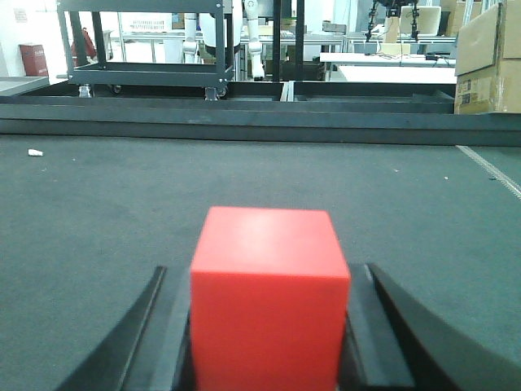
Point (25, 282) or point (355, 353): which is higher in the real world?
Point (355, 353) is higher.
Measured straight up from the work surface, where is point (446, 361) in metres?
Its height is 0.262 m.
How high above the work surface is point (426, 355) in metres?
It's 0.260 m up.
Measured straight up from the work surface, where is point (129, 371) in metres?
It's 0.257 m up.
